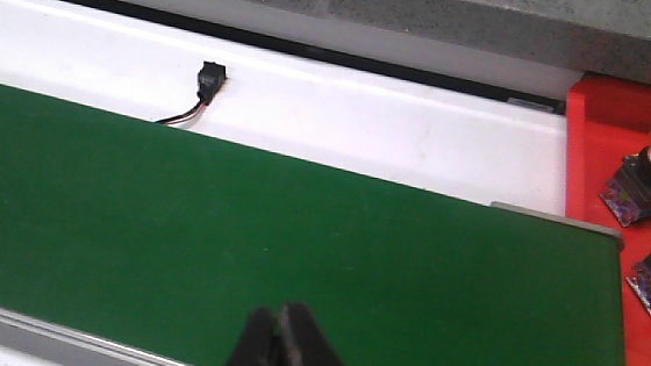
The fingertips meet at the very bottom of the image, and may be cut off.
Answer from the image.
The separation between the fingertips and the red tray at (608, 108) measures 44.7 cm.
